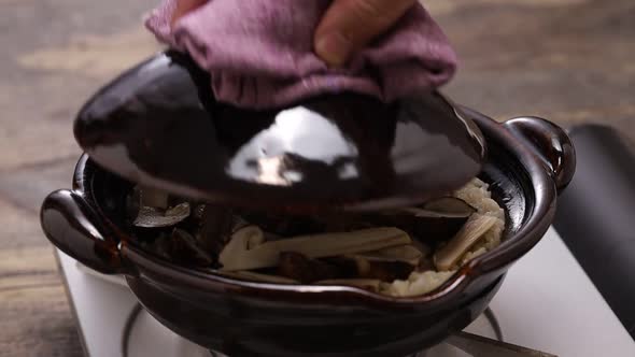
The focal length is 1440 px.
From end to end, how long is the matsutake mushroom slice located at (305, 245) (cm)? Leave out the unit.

9.2

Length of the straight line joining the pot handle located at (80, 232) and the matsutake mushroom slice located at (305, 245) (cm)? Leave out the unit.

10.9

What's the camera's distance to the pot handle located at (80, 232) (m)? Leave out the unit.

0.692

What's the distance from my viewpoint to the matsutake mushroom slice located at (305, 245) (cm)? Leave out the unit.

70.2

